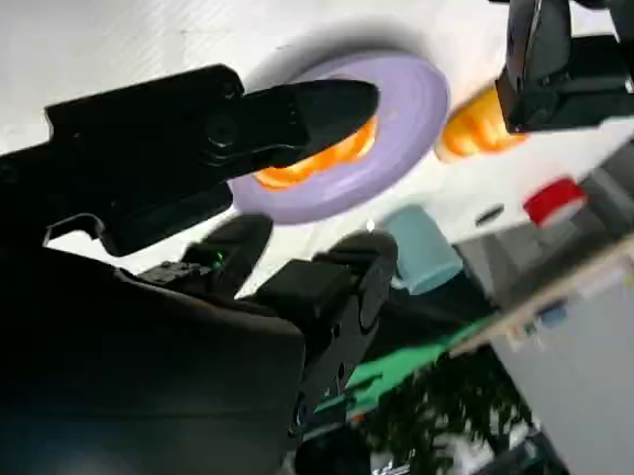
Operator: Does this frame include the plate?
Robot: Yes
Operator: what is distance of the spot at pixel (554, 76) to the camera
(Unit: centimetres)
Robot: 16.4
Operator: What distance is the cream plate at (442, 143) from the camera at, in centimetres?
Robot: No cream plate in view
